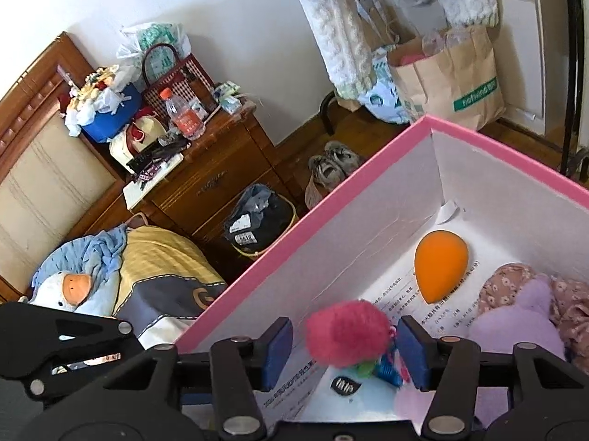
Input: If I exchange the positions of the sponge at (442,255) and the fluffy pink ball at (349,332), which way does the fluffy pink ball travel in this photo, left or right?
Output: Right
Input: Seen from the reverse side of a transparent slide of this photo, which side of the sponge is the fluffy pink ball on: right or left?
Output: Right
